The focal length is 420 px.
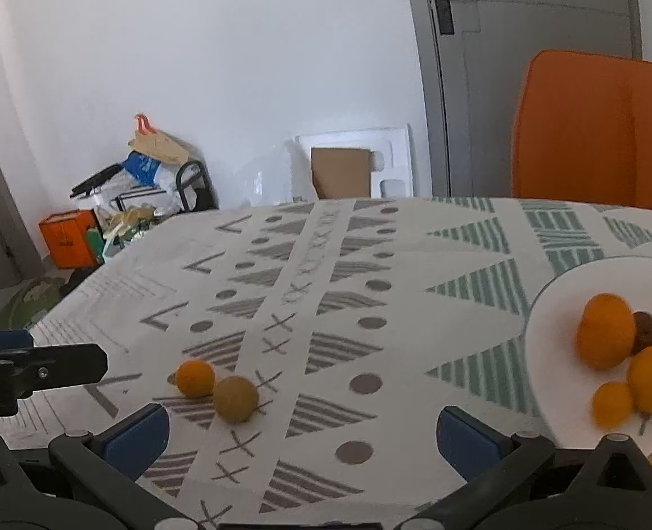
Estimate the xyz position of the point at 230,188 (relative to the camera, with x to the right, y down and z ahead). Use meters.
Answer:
(-0.443, -0.363, 1.914)

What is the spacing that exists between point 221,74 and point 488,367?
5.703 ft

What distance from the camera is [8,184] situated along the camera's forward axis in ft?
6.606

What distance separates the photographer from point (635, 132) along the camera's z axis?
540 millimetres

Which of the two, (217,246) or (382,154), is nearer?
(217,246)

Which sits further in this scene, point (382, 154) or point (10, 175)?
point (10, 175)

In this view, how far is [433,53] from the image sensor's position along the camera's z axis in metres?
1.381

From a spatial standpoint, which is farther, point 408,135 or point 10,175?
point 10,175

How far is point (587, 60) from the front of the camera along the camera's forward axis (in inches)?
21.34

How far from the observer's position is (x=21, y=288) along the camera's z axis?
88.01 inches

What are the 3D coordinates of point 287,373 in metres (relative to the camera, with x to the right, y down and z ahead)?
(-0.024, 0.068, 0.257)

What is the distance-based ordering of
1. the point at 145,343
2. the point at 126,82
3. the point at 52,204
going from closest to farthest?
1. the point at 145,343
2. the point at 126,82
3. the point at 52,204

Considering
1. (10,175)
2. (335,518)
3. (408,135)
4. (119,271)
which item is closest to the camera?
(335,518)

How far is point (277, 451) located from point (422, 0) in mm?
1561

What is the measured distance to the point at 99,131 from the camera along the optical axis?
6.253 feet

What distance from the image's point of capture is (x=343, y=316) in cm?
28.7

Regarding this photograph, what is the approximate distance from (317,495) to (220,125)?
1.804m

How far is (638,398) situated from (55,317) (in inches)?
19.26

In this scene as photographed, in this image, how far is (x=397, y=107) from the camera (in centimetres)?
153.6

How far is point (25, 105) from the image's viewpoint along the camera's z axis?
6.282 ft

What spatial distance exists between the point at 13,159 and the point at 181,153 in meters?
1.331

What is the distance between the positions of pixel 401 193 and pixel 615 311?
5.014 feet

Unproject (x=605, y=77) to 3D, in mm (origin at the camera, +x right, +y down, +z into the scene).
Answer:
(465, -324, 535)
